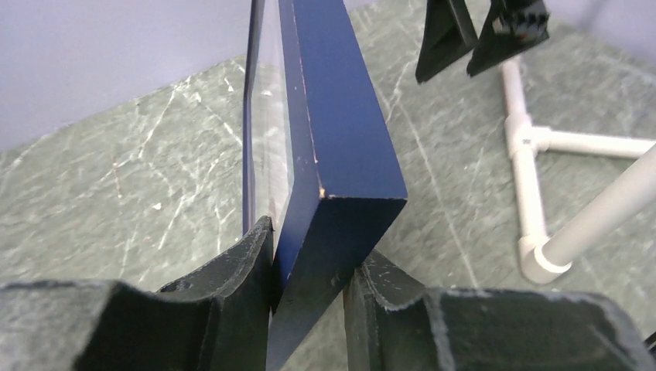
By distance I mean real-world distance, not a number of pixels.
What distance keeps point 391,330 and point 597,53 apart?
28.87 inches

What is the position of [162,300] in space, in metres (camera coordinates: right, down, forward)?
(-0.020, 0.014, 0.041)

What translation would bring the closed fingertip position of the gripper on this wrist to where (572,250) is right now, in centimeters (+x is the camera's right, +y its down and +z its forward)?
(22.5, 3.8, 14.5)

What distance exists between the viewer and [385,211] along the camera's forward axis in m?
0.079

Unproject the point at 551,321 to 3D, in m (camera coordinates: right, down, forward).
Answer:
(0.022, 0.013, 0.032)

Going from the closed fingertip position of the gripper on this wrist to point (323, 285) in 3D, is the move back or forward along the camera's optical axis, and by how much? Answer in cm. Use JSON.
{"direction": "back", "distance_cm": 4.4}

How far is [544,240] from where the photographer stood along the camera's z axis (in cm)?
35.3

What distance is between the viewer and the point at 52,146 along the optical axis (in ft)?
1.837

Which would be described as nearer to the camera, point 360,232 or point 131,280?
point 360,232

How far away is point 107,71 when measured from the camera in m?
0.563

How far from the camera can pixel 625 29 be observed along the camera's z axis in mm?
587

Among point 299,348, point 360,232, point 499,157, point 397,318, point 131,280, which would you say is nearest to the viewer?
point 397,318

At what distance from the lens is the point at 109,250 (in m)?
0.433

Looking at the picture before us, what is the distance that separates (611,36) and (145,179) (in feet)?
2.700

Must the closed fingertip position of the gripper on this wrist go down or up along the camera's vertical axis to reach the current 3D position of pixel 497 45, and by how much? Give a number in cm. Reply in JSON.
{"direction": "up", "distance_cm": 17.5}

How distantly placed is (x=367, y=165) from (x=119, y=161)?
0.558m

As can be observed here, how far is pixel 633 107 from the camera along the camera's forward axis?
1.605ft

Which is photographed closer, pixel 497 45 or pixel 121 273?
pixel 497 45

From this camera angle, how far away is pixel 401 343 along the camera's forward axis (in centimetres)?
4.7

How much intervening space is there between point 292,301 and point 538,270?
0.319 m

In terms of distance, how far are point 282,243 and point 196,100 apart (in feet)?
1.834

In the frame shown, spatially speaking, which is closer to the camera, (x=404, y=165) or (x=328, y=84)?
(x=328, y=84)

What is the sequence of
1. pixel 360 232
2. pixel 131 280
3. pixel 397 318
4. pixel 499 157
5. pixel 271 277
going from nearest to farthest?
pixel 397 318 → pixel 360 232 → pixel 271 277 → pixel 131 280 → pixel 499 157

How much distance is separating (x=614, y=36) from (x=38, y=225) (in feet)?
3.228

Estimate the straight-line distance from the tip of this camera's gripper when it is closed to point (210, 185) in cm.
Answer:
35.8

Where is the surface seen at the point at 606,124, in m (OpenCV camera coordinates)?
(0.402, -0.090, 0.475)

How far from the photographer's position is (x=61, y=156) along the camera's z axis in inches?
21.38
